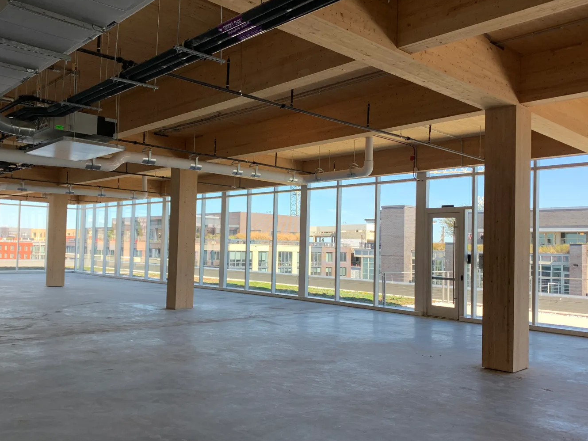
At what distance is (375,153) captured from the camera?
1244 cm

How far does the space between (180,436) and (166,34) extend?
4.70 meters

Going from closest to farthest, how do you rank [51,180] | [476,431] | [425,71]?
[476,431]
[425,71]
[51,180]

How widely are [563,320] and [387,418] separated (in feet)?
24.2

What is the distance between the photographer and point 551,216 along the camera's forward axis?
1020 centimetres

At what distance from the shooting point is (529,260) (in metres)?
6.80

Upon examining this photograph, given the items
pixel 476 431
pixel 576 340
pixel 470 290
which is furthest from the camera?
pixel 470 290

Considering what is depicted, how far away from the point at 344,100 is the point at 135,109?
12.1 feet

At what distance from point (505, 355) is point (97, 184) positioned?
53.7ft

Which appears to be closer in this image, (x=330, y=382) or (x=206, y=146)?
(x=330, y=382)

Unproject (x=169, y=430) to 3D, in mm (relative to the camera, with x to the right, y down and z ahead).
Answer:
(-1059, 1785, 4111)

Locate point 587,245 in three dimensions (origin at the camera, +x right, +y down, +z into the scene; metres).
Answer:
(6.01, 0.51, 9.81)

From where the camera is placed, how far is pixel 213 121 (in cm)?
1045

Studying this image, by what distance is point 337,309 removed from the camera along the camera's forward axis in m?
12.9

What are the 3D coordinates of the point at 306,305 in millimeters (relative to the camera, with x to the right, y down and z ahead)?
(360, 2401, 13719)

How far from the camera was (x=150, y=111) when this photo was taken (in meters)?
8.29

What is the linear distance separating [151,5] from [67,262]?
26.2 meters

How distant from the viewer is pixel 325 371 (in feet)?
20.5

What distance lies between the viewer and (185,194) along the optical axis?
1209 centimetres

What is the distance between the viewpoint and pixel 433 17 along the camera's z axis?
16.1 feet

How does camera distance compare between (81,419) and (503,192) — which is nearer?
(81,419)

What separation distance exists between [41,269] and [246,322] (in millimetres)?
20476

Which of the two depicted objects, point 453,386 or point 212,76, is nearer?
point 453,386
